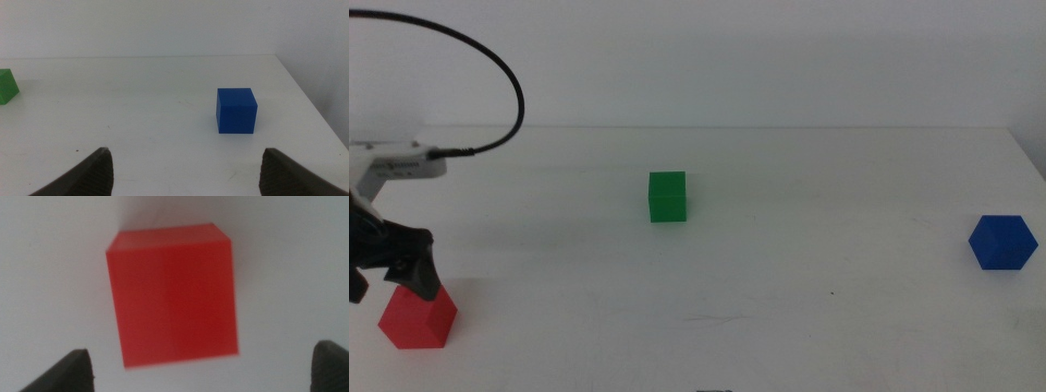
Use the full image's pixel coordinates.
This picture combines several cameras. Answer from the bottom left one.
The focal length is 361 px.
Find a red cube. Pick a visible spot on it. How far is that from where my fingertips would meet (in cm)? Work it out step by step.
Where the fingertips would meet: pixel (204, 376), depth ≈ 11.9 cm
Red cube: pixel (171, 296), depth ≈ 13.8 cm
Forward = object depth - fingertip depth = 13.8 - 11.9 = 1.9 cm
Right of the fingertips ≈ -1.2 cm
Down from the fingertips ≈ -2.6 cm
Total distance = sqrt(forward^2 + right^2 + down^2) = sqrt(1.9^2 + (-1.2)^2 + (-2.6)^2) = 3.4 cm
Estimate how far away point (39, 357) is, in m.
0.20
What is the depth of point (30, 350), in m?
0.20
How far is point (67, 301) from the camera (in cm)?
18.9
